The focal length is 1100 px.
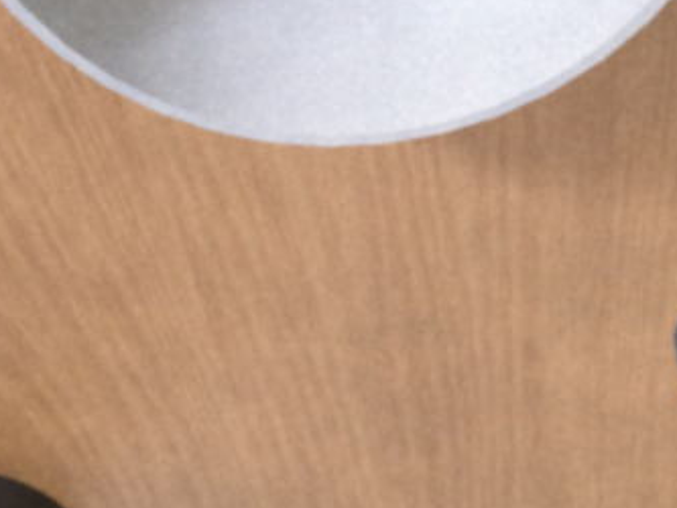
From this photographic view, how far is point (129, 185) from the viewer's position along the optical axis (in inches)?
12.14

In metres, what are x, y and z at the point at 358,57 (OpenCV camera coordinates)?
(0.004, -0.042, 0.236)

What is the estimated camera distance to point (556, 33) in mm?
219

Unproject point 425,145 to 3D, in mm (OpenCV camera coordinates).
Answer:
(24, -29, 296)

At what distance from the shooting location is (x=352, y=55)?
236 millimetres

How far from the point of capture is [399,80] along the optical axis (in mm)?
233

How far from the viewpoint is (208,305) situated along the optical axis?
0.352 m

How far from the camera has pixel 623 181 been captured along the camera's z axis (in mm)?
307

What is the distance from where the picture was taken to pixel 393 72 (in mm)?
234

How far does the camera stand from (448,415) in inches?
15.82

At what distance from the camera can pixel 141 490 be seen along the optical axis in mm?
447
